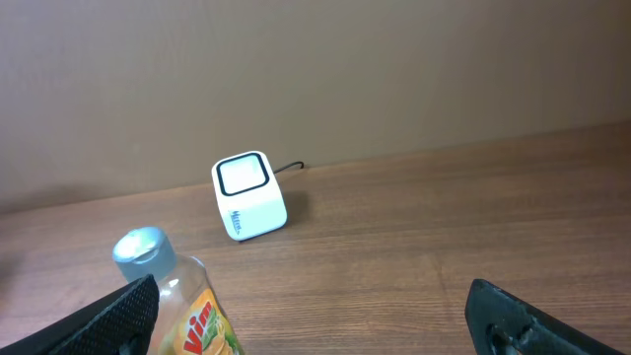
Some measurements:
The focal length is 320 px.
Q1. Right or left: which way to slide the gripper toward the bottle near (193, 329)?
A1. Left

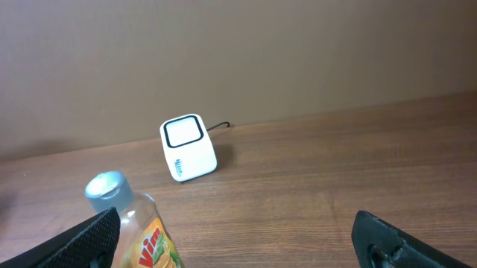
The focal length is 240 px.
Q2. Right or left: which way to slide the gripper toward the bottle near (144, 249)?
A2. Left

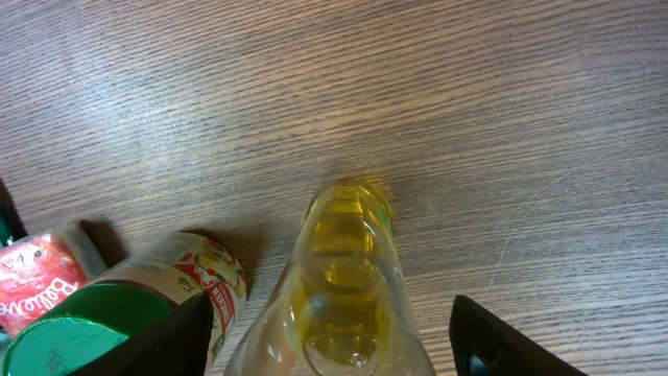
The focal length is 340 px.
Q3. Right or left: which way to slide the gripper toward the green-lidded jar near (186, 265)?
A3. Left

